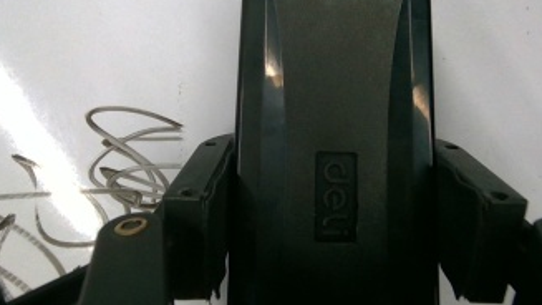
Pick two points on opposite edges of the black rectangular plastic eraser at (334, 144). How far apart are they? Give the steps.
Actual span: about 4.2 cm
Opposite edges: (237, 144), (431, 144)
Span in the image = 431 - 237 = 194 px
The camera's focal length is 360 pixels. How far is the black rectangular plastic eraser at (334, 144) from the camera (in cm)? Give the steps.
Depth = focal length * actual span / span in the image = 360 * 4.2 / 194 = 7.8 cm
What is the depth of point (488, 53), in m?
0.134
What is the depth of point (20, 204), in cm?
10.4
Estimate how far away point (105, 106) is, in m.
0.111
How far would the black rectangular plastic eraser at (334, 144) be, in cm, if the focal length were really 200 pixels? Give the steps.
Depth = focal length * actual span / span in the image = 200 * 4.2 / 194 = 4.3 cm
